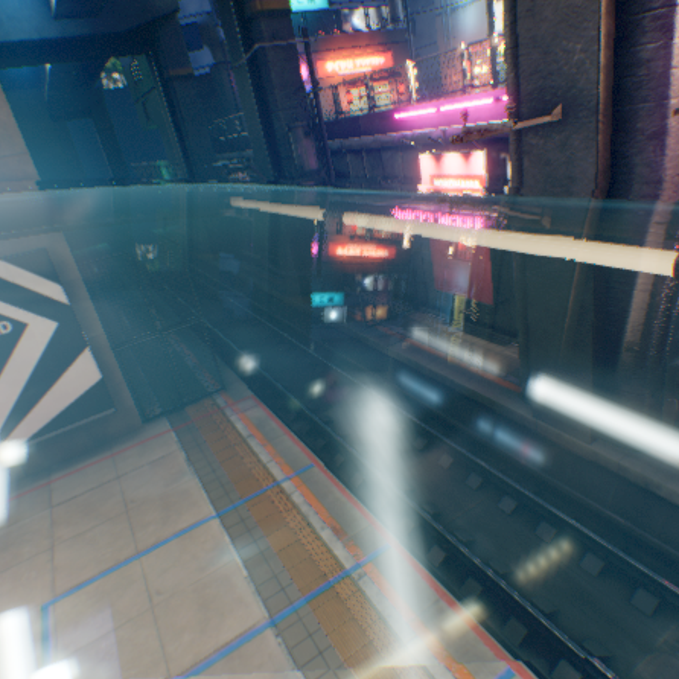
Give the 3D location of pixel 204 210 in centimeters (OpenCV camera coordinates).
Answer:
(-137, -132, 502)

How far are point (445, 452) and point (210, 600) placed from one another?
6.45 meters

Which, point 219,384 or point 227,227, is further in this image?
point 227,227

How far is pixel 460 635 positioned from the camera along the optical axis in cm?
709

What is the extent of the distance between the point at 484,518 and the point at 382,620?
12.6ft

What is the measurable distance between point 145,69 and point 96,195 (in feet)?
141

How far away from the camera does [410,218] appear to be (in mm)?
17114

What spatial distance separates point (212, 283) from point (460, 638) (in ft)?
93.0

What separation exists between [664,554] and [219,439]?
401 inches

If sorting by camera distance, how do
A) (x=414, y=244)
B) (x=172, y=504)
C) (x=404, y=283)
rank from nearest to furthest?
1. (x=172, y=504)
2. (x=414, y=244)
3. (x=404, y=283)

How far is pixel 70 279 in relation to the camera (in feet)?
40.7

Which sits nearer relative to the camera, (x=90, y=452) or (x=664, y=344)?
(x=664, y=344)

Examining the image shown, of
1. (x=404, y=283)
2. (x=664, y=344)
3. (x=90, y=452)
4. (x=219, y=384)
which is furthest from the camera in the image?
(x=404, y=283)

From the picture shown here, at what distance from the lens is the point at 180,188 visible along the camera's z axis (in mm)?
4786

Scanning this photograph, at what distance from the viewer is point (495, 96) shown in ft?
41.1

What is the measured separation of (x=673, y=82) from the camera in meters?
6.97

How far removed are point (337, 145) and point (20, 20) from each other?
17.6 meters

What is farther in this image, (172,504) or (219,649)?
(172,504)

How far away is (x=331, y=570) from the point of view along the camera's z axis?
28.1 ft

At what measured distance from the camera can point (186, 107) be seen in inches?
1135

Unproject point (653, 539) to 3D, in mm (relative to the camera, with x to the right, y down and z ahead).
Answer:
(5867, 3721, 8874)

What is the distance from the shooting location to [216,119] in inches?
1379

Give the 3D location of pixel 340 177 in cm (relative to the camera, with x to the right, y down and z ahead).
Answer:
(7, -676, 2016)
